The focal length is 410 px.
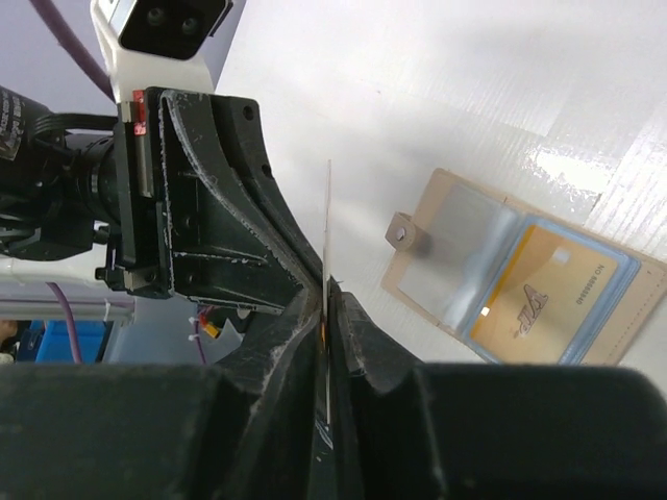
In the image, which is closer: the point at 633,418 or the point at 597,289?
the point at 633,418

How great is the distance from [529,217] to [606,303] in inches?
2.62

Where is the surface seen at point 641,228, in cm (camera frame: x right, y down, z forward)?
(16.9, -1.0, 22.0)

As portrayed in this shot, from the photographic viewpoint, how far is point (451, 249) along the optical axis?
0.297m

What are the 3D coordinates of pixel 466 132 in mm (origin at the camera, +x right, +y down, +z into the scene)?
(102, -86, 307)

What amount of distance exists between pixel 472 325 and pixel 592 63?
0.181 m

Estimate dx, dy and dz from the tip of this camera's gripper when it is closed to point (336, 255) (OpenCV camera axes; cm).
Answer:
(0.8, -1.0, 24.2)

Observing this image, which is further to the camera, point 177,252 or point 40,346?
point 40,346

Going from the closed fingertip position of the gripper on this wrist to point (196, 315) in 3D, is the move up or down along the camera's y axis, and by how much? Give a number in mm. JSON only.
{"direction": "down", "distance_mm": 80}

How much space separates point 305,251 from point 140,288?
83mm

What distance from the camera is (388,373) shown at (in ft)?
0.239

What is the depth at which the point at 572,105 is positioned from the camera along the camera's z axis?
0.254 meters

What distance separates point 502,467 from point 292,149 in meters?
0.461

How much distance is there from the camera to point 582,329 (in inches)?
9.07

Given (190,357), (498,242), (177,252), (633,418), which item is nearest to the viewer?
(633,418)

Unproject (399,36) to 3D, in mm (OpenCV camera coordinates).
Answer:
(63, -191, 370)

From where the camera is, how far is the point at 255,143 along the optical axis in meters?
0.210

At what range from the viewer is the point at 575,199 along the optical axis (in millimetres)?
246

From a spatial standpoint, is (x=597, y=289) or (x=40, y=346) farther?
(x=40, y=346)

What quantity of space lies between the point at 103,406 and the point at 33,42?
71.7 cm

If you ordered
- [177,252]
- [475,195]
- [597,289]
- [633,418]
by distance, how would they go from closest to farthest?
[633,418] → [177,252] → [597,289] → [475,195]

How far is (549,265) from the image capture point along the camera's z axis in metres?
0.245

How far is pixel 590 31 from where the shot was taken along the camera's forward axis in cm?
25.3

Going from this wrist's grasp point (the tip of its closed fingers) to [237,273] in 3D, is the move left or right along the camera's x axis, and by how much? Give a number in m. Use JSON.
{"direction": "left", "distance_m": 0.042}

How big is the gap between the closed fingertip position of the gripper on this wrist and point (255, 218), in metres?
0.057

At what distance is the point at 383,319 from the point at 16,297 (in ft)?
2.031

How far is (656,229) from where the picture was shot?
215mm
